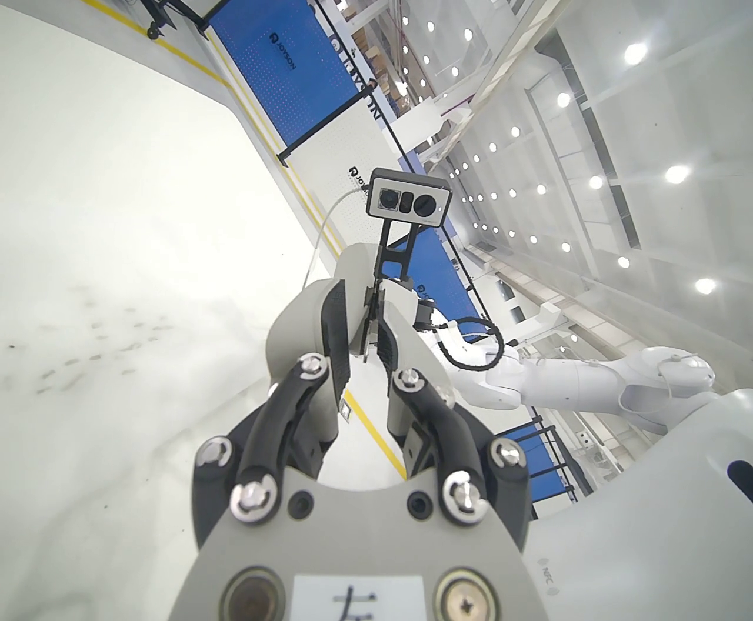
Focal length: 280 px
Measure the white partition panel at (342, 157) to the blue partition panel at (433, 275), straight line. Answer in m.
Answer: 1.490 m.
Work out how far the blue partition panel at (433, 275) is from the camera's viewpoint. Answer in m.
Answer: 2.944 m.
